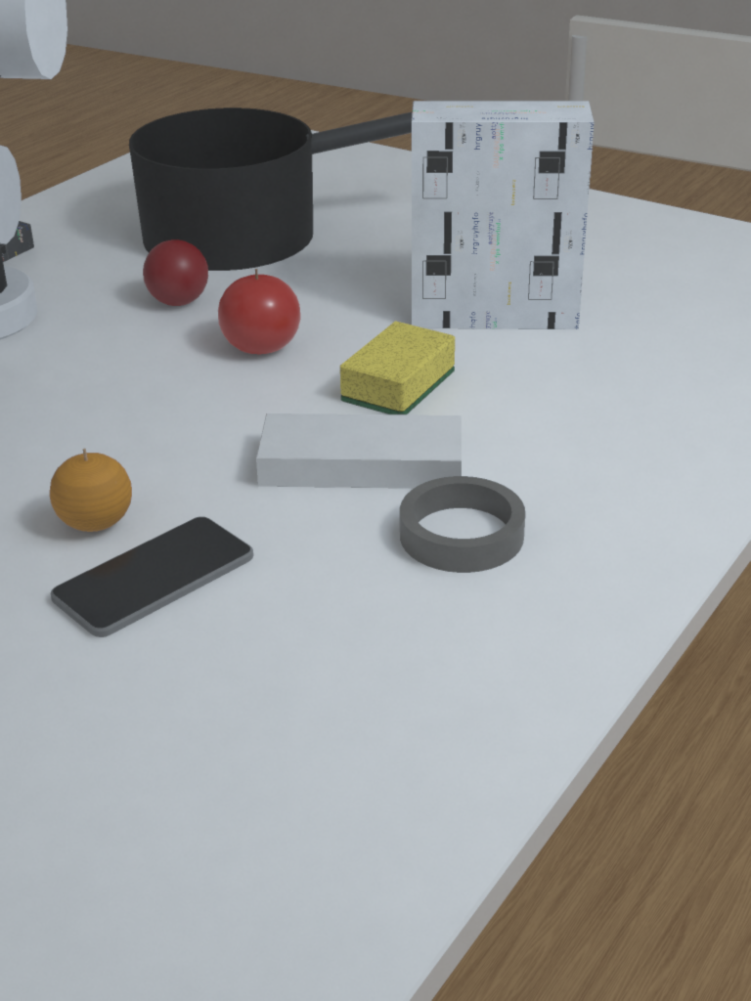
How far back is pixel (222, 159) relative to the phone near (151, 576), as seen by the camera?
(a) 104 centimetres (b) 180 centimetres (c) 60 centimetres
c

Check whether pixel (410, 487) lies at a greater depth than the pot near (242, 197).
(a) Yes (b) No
b

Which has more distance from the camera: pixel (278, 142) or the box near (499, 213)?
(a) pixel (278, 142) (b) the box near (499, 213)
a

